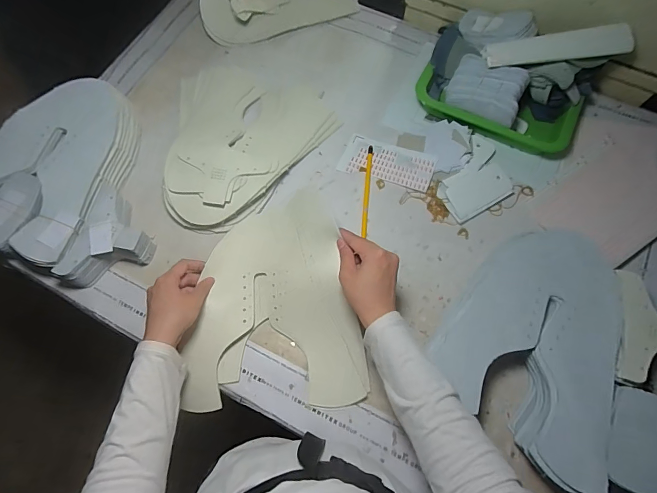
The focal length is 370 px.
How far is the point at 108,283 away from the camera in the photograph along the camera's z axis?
1.736ft

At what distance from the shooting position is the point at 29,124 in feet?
1.78

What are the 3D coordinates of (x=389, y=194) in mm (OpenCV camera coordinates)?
(97, -82, 582)

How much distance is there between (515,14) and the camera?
0.60 metres

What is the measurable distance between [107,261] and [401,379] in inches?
16.96

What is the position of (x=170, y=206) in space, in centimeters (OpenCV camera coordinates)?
(-23.2, -5.9, 53.7)

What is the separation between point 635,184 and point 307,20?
2.113ft

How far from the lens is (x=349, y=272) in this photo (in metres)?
0.42

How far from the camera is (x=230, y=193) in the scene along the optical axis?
530 millimetres

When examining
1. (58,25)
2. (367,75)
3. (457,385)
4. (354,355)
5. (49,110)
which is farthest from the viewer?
(58,25)

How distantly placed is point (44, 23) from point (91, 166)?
1246mm

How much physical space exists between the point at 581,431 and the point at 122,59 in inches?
35.22

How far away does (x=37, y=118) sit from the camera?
55.0cm

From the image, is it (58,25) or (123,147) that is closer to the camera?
(123,147)

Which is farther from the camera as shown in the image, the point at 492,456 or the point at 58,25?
the point at 58,25

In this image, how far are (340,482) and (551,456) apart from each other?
0.25m

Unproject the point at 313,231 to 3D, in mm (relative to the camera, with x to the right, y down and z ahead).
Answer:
(-21, -21, 521)

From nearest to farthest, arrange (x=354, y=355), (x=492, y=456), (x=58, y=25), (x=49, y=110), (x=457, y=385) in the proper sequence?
1. (x=492, y=456)
2. (x=457, y=385)
3. (x=354, y=355)
4. (x=49, y=110)
5. (x=58, y=25)

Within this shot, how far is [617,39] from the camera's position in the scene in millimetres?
531

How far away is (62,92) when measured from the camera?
0.58 metres

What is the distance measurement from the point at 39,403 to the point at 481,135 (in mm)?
1708

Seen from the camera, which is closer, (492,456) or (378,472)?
(492,456)

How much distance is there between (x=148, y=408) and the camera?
0.38 metres
